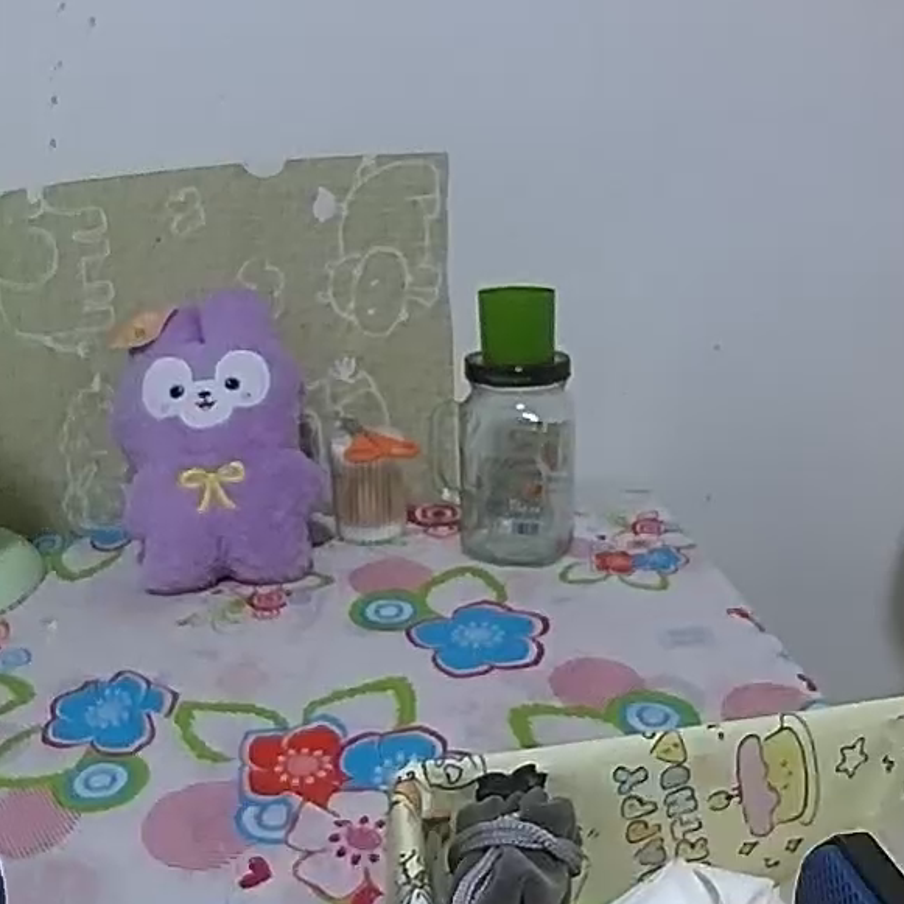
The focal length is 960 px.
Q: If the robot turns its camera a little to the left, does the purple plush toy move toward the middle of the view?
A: yes
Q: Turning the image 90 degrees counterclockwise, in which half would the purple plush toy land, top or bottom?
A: bottom
